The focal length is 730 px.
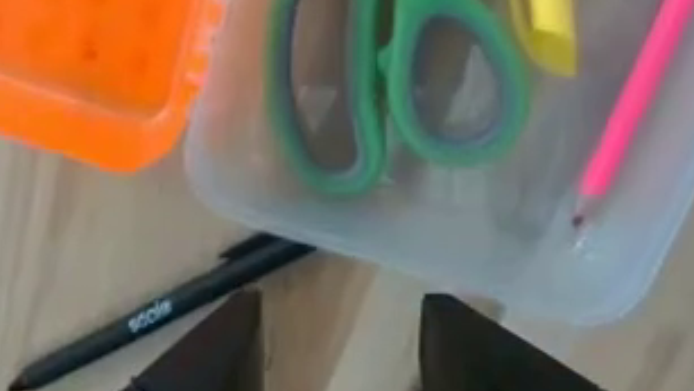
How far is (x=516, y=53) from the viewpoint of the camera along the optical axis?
209 millimetres

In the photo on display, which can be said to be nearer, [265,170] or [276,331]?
[265,170]

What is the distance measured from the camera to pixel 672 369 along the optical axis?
0.249m

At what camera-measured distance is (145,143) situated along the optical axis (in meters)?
0.211

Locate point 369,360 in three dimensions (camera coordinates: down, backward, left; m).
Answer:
(0.058, -0.258, -0.007)

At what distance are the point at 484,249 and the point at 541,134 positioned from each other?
0.126ft

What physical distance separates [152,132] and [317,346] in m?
0.097

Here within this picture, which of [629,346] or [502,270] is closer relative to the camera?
[502,270]

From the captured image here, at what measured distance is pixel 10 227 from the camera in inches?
10.03

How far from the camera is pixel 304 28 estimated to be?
0.215m

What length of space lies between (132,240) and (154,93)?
0.055 m

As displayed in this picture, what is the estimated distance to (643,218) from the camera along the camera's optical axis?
21.9 cm

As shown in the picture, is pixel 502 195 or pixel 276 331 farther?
pixel 276 331

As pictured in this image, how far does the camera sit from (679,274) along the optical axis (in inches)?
9.44

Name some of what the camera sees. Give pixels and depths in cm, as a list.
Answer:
- pink pencil (681, 5): 20.8 cm

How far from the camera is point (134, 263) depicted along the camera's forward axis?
0.836 feet

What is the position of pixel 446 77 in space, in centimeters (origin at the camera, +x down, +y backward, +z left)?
(-3.4, -21.6, -2.8)

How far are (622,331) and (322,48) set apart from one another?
0.442ft
